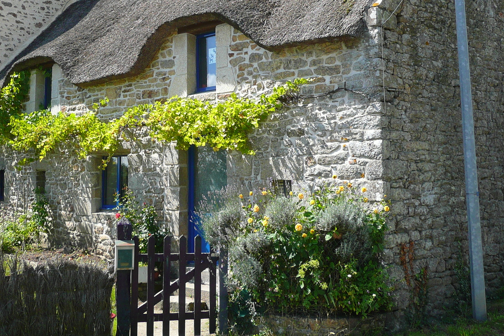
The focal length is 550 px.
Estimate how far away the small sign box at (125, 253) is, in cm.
563.7
